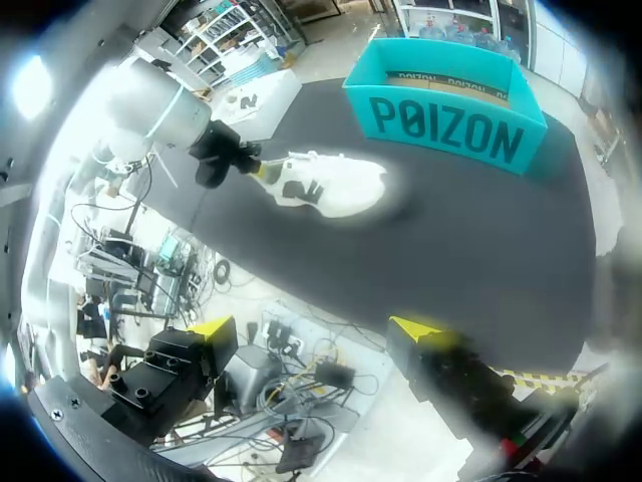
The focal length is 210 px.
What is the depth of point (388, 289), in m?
0.354
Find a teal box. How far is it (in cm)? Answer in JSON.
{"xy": [426, 109], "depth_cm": 28.9}
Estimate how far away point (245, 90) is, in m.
0.660
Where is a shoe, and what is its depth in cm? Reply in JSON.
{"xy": [342, 186], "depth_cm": 36.2}
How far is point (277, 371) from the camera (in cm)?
101.9
